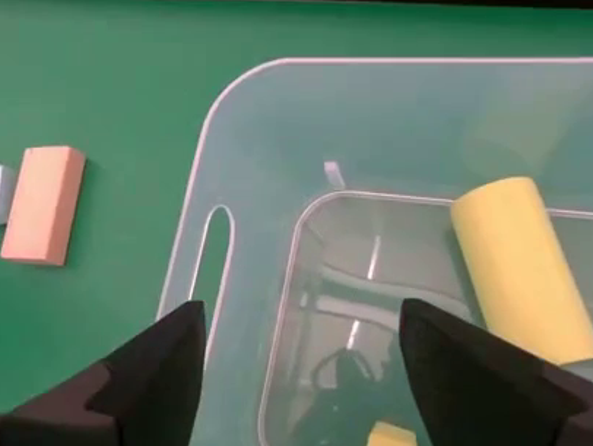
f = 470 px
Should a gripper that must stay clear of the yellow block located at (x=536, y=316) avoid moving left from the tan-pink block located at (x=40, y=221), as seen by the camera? No.
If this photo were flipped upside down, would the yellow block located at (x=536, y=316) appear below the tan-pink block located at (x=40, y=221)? No.
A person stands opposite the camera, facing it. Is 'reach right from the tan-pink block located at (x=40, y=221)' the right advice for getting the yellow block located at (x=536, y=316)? No.
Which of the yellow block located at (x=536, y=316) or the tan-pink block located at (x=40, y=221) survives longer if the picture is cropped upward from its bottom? The tan-pink block.
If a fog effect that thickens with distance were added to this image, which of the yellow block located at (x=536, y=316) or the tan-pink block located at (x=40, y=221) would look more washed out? The tan-pink block.
